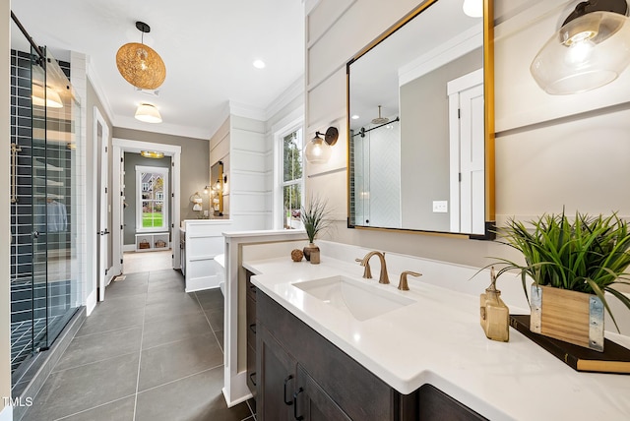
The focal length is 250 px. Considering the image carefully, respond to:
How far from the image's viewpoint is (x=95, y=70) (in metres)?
2.99

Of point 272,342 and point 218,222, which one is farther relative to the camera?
point 218,222

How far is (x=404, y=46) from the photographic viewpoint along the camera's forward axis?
4.02ft

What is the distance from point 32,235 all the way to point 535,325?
321cm

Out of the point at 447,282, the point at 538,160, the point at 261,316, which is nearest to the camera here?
the point at 538,160

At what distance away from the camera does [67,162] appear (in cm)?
251

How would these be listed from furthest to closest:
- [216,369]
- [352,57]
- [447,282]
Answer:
[216,369] → [352,57] → [447,282]

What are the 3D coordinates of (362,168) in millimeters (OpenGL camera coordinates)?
(288, 253, -1488)

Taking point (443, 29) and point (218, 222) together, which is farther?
point (218, 222)

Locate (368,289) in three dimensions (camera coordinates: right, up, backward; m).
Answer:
(0.25, -0.37, -1.15)

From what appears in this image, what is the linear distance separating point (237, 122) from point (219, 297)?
266 centimetres

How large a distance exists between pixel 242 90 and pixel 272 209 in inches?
69.1

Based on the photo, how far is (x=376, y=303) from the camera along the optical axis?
1.11 meters

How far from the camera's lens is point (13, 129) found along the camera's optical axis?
7.30 feet

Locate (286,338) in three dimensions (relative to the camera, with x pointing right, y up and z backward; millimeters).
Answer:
(-111, -508, -975)

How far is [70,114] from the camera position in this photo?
2529mm

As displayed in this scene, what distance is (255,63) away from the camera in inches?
111

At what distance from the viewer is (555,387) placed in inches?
18.5

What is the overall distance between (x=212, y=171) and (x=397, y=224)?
4745mm

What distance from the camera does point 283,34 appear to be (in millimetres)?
2398

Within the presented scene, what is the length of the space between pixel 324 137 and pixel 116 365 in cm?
238

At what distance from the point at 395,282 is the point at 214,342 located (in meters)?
1.95

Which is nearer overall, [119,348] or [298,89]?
[119,348]
